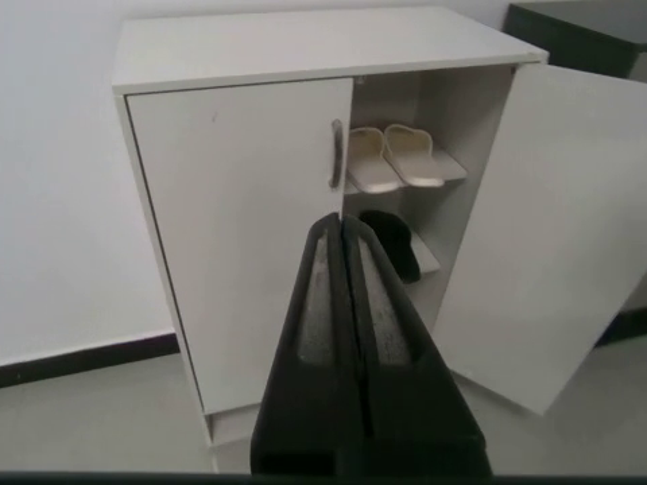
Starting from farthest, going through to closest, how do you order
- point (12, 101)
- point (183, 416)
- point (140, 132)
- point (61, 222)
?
point (183, 416) > point (61, 222) > point (12, 101) > point (140, 132)

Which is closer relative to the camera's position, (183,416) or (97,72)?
(97,72)

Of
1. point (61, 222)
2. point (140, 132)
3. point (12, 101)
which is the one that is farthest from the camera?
point (61, 222)

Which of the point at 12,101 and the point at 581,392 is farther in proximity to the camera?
the point at 581,392

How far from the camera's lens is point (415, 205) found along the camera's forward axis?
94.8cm

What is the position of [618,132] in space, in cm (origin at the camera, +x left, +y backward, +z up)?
(-36.6, -56.9, 13.7)

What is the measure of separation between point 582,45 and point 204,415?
2.957 ft

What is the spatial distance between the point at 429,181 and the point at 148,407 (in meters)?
0.803

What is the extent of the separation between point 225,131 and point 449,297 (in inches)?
21.55

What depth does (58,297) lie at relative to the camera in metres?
0.909

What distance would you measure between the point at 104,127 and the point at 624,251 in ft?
2.687

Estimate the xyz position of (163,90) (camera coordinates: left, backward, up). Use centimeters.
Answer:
(16.3, -44.4, 15.4)

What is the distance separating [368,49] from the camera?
1.780ft

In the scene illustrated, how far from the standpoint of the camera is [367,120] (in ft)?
2.862

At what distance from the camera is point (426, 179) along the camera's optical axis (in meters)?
0.696

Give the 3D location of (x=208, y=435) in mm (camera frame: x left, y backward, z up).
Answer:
(244, -914, -407)

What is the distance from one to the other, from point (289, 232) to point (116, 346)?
0.669 meters

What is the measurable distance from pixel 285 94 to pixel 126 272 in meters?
0.618

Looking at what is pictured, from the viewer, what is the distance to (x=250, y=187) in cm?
54.9

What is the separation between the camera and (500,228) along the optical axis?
722 millimetres

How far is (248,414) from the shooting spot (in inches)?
39.08

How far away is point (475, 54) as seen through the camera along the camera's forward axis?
1.778 ft

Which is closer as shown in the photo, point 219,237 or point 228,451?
point 219,237
